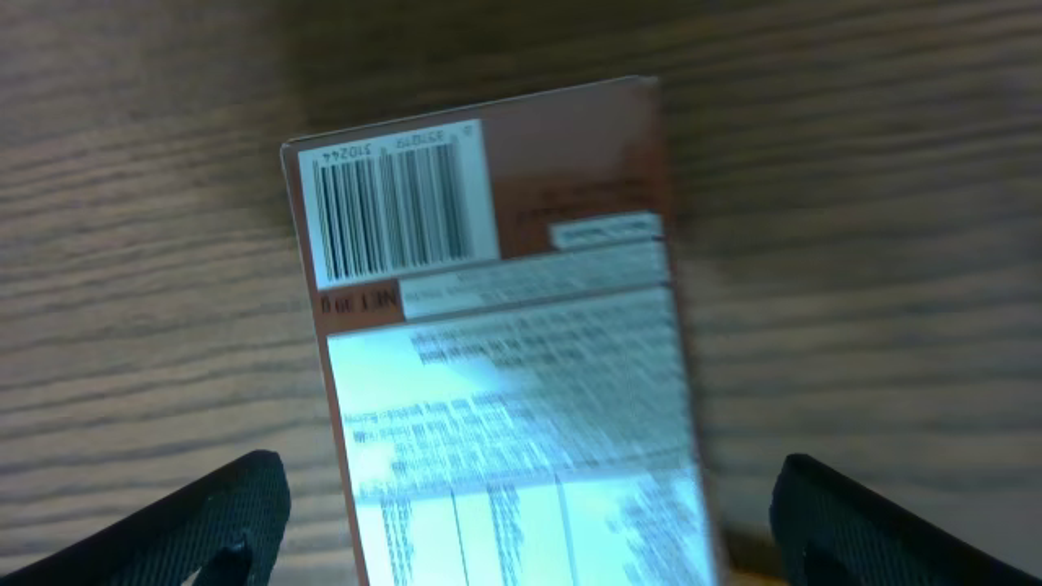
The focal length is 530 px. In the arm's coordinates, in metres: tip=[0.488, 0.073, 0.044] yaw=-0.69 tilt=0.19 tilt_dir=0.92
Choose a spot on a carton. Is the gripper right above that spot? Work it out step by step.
Carton: pixel (487, 310)
Spot straight below the gripper: (520, 455)
Error right in the picture ≈ -0.007 m
Error up in the picture ≈ 0.027 m
Picture right, in the arm's axes = (cos(yaw), sin(yaw)) = (cos(-0.69), sin(-0.69)) = (0.771, -0.637)
Picture up, in the arm's axes = (-sin(yaw), cos(yaw)) = (0.637, 0.771)
Move = error right * picture right + error up * picture up = -0.007 * (0.771, -0.637) + 0.027 * (0.637, 0.771) = (0.012, 0.025) m
New position = tip + move = (0.488, 0.073) + (0.012, 0.025) = (0.500, 0.098) m
Distance to move = sqrt(0.012^2 + 0.025^2) = 0.028 m
Lined up (within 0.02 m)? 0.028 >= 0.02, so no
